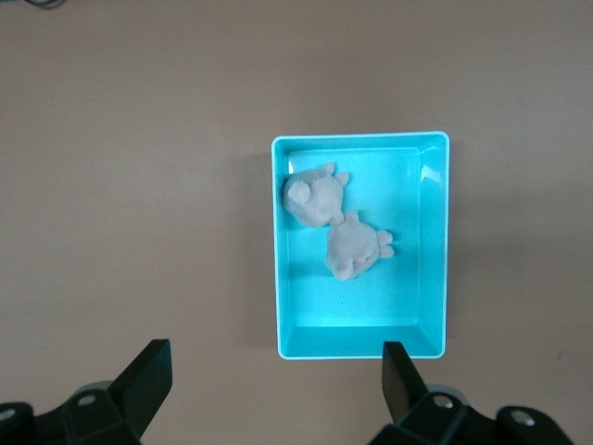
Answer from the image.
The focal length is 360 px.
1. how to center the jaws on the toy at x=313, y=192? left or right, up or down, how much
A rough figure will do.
Lining the jaws up with the toy at x=313, y=192 requires a translation of 1 in to the right and 3 in up.
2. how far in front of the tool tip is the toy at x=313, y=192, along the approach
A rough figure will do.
Along the gripper's pointing direction, the toy at x=313, y=192 lies ahead of the fingertips by 15 in.
